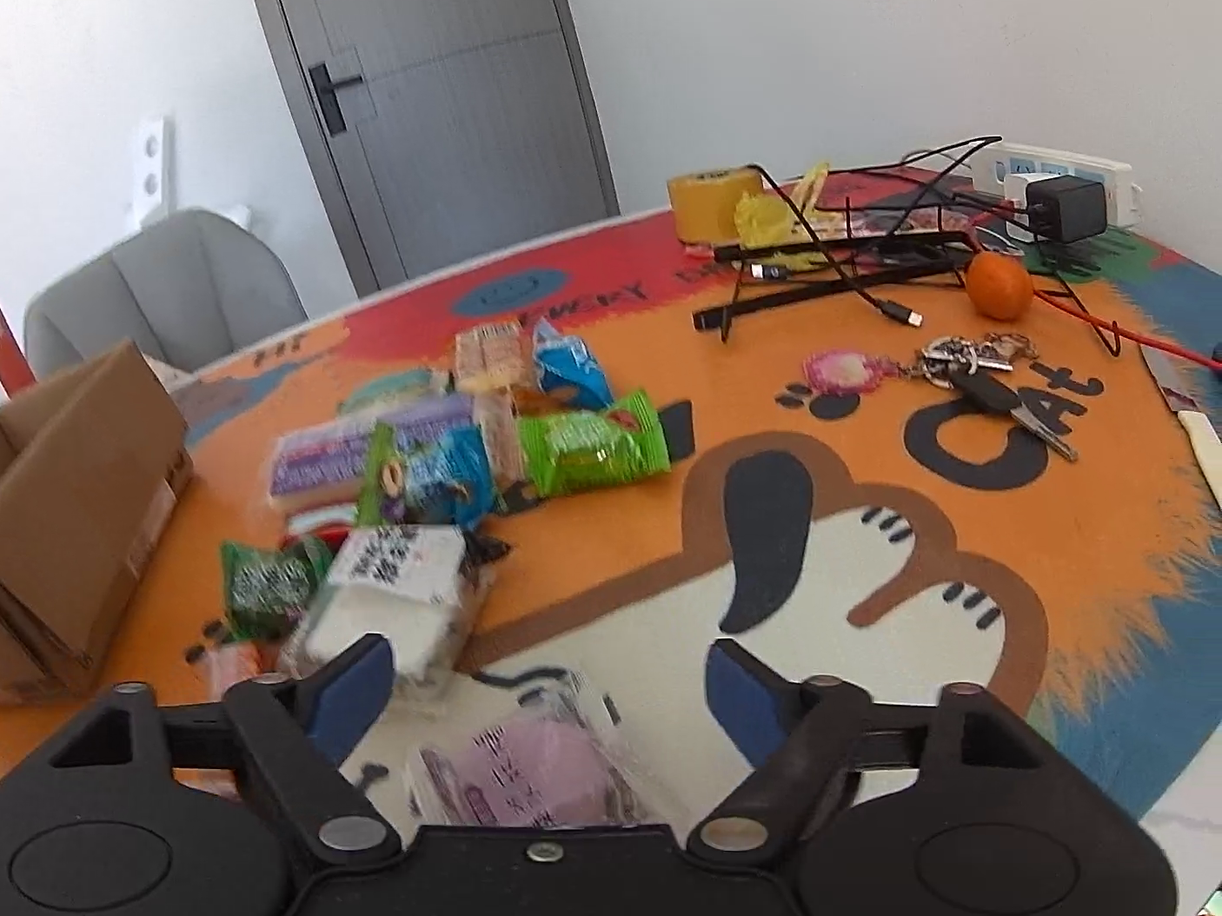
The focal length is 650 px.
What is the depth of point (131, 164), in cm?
147.1
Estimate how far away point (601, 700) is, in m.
0.187
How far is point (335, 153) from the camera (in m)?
1.657
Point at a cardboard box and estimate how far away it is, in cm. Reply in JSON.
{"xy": [65, 487], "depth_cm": 24.6}
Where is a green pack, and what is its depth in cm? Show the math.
Pixel: (572, 453)
Edges: (526, 462), (662, 430)
Apparent size = √((662 - 526)² + (462 - 430)²) = 140 px
Real size ≈ 5.6 cm
Depth = focal length × real size / apparent size = 650 × 5.6 / 140 = 26.0 cm
